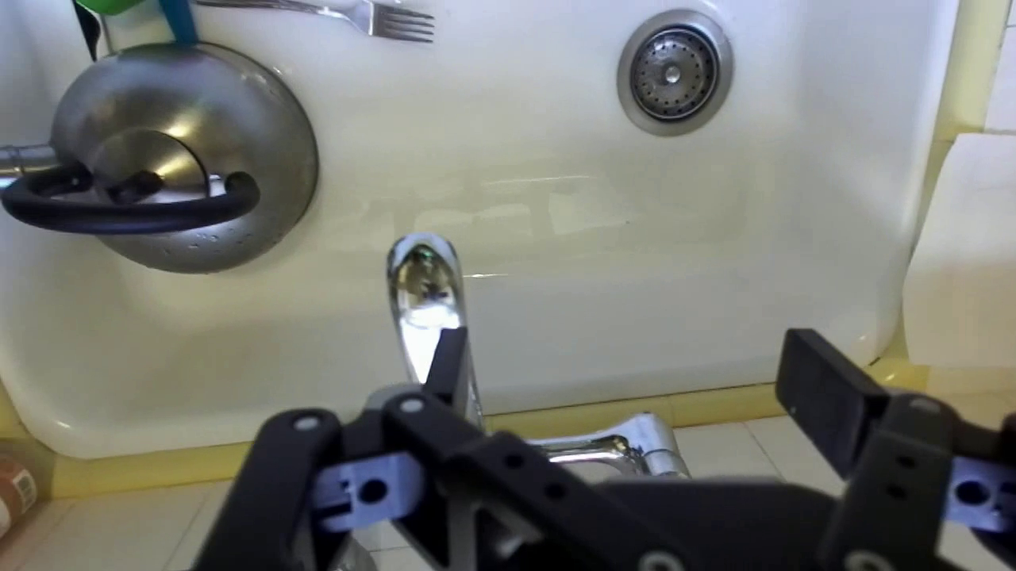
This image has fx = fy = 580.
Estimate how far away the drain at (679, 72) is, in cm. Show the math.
Real size ~ 10.8 cm
Edges: (618, 72), (731, 72)
Apparent size = 731 - 618 = 113 px
Distance from the camera = focal length * real size / apparent size = 580 * 10.8 / 113 = 55.4 cm
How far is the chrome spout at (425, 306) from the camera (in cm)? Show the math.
Real size ~ 2.6 cm
Edges: (392, 312), (464, 301)
Apparent size = sqrt((464 - 392)**2 + (312 - 301)**2) = 73 px
Distance from the camera = focal length * real size / apparent size = 580 * 2.6 / 73 = 20.7 cm
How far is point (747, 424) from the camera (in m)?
0.48
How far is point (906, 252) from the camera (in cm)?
45.5
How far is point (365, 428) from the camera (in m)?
0.12
